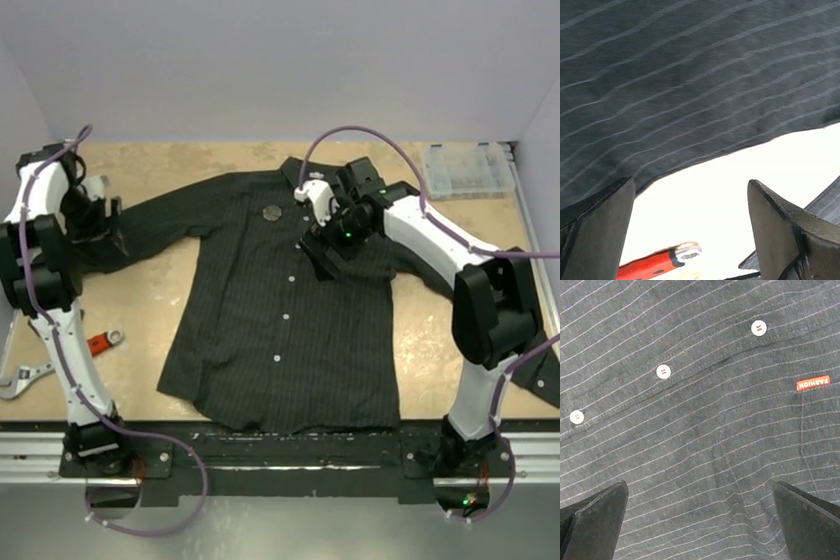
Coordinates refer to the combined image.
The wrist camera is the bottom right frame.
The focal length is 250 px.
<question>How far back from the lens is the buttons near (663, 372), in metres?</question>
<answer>0.213</answer>
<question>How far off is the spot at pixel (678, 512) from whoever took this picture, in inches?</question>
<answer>9.3</answer>
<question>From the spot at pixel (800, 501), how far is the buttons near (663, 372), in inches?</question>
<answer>5.9</answer>
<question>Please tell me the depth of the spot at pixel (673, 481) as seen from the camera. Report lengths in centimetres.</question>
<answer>23.2</answer>
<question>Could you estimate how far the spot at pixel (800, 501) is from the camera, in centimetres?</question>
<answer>10.6</answer>
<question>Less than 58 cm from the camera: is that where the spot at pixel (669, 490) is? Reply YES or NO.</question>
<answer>YES</answer>
